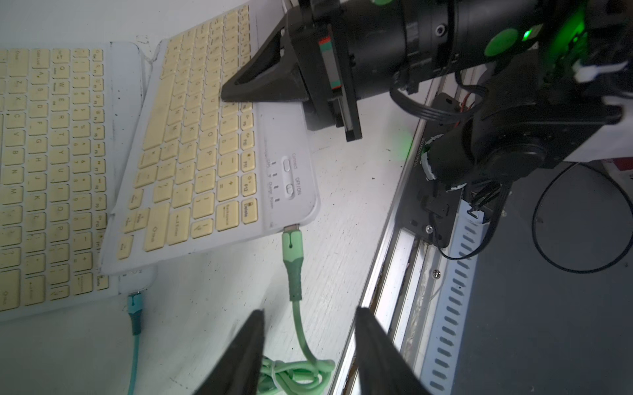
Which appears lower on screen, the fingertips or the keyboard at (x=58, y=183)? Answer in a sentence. The fingertips are lower in the image.
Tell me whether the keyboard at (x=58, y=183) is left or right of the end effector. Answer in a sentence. To grasp the keyboard at (x=58, y=183), the jaws have to slide left.
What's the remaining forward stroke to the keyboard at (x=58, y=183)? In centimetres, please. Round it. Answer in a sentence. For the fingertips to be even with the keyboard at (x=58, y=183), the arm must advance 12 cm.
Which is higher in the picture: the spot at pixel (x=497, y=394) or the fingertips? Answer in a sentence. The fingertips are higher in the picture.
